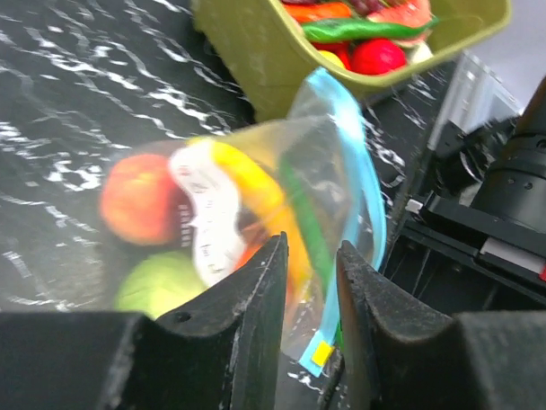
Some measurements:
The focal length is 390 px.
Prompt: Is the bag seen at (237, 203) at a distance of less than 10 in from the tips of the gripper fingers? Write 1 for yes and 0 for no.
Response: 1

